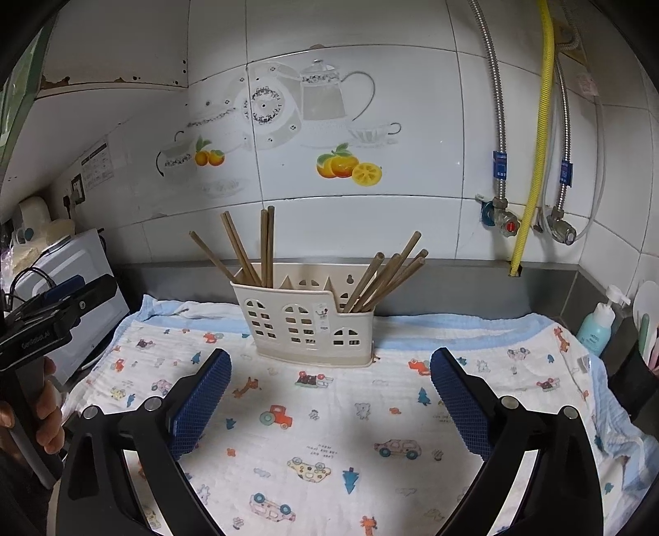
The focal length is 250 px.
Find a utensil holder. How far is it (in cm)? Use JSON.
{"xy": [296, 320], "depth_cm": 33.6}
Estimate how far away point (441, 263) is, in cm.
40.4
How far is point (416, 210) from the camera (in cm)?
37.9
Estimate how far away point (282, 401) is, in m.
0.323
